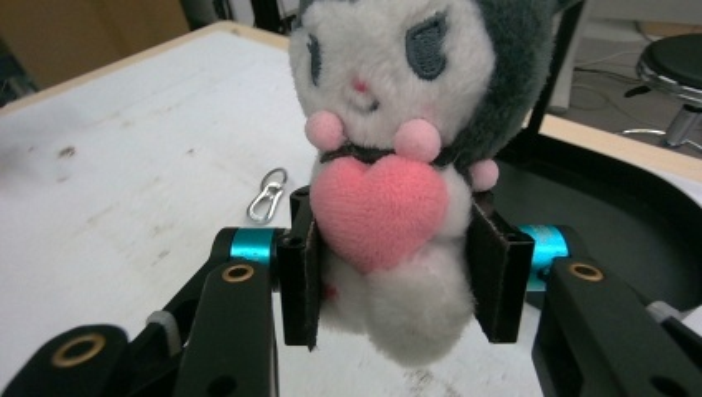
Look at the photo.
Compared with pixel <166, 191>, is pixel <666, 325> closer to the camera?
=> yes
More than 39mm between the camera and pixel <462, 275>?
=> yes
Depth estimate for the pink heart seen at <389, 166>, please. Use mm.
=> about 78mm
